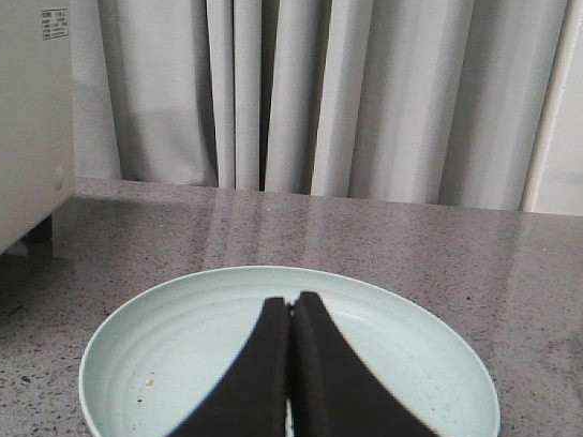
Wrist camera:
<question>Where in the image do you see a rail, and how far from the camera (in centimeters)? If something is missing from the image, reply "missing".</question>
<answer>missing</answer>
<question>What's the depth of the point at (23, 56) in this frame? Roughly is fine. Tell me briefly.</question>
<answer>Somewhere near 33 centimetres.</answer>
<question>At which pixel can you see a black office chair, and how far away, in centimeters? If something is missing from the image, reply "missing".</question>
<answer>missing</answer>
